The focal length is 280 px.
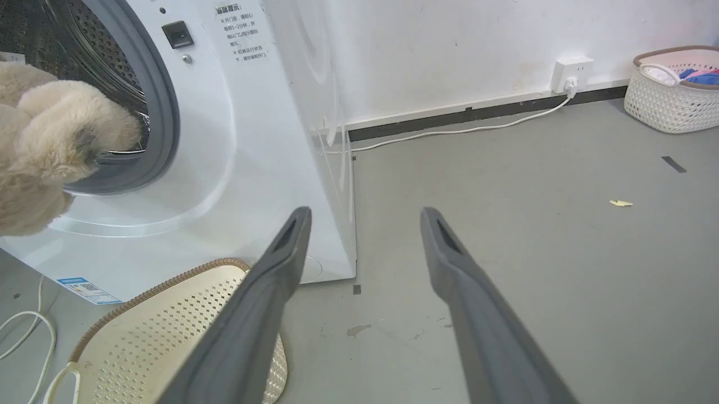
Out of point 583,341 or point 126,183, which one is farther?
point 583,341

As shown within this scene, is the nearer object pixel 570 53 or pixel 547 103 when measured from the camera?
pixel 570 53

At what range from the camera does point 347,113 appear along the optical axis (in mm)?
891

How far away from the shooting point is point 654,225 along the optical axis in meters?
0.54

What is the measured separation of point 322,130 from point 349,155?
425 millimetres

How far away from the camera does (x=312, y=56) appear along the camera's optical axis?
42.1 cm

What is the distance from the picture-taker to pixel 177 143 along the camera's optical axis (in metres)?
0.35

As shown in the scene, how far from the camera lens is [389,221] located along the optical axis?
0.68m

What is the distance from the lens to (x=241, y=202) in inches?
15.28

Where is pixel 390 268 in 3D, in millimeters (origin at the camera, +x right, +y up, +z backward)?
(72, -150, -590)

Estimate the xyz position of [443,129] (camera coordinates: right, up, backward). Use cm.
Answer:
(28.5, 22.9, -90.5)

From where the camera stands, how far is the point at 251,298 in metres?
0.07

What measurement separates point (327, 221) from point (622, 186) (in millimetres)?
709

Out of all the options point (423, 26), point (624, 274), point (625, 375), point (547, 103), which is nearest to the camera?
point (625, 375)

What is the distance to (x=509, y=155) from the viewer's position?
2.533 ft

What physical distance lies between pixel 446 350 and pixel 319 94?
473 mm

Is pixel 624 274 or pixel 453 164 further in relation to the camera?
pixel 453 164

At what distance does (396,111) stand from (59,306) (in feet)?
3.55

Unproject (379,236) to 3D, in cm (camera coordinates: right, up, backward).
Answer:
(5.3, -9.0, -65.6)

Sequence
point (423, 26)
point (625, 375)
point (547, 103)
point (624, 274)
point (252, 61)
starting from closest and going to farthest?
point (252, 61) → point (625, 375) → point (624, 274) → point (423, 26) → point (547, 103)

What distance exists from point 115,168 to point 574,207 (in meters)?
0.89

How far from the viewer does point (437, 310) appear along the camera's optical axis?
509 millimetres

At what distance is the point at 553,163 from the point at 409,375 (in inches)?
25.37
